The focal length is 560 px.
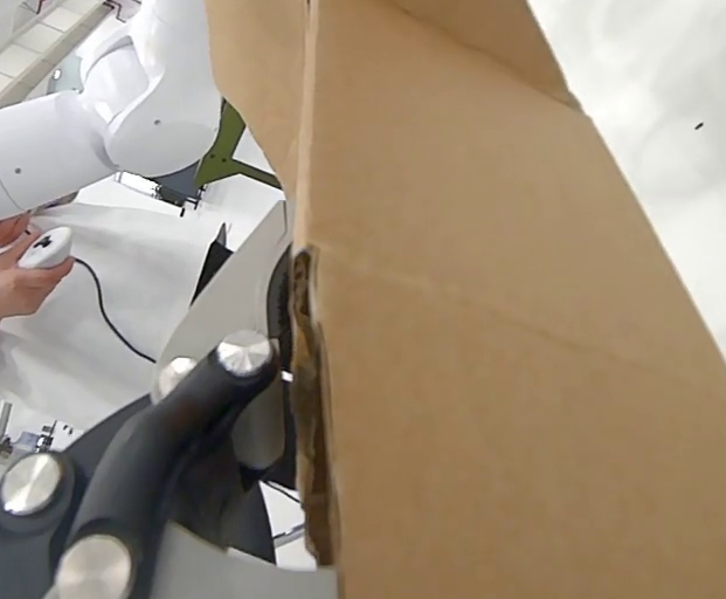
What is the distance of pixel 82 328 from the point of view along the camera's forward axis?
2.610 ft

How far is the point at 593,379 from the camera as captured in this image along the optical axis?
7.9cm

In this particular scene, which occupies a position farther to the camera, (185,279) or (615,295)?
(185,279)

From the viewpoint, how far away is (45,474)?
0.241ft

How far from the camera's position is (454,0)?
118 millimetres

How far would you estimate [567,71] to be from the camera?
0.383 m

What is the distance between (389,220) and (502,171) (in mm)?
30

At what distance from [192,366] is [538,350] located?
49mm

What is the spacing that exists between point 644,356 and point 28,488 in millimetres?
87

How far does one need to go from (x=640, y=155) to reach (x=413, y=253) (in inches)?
11.48

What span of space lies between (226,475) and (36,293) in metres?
0.791

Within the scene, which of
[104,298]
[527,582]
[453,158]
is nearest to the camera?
[527,582]

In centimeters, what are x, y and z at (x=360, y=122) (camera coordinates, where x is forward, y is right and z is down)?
(8.0, 0.0, -2.6)

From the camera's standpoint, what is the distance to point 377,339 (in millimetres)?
63

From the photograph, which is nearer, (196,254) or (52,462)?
(52,462)

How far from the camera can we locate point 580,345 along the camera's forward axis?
3.17 inches

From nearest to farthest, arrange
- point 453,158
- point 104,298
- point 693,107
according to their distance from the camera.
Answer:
point 453,158 → point 693,107 → point 104,298

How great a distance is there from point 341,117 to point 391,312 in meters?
0.031

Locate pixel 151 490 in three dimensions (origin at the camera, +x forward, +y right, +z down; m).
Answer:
(0.069, -0.025, 0.022)

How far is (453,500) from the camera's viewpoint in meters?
0.060

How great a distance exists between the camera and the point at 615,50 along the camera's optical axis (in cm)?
34.0

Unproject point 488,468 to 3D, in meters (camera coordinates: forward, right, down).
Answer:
(0.064, 0.013, 0.018)

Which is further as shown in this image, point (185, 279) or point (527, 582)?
point (185, 279)
